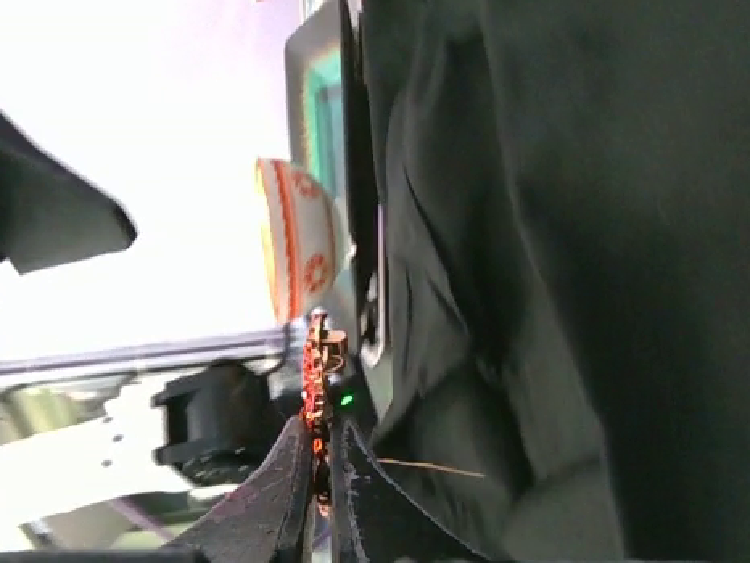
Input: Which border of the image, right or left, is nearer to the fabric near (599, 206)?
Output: right
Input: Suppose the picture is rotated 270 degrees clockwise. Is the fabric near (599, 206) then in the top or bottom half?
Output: top
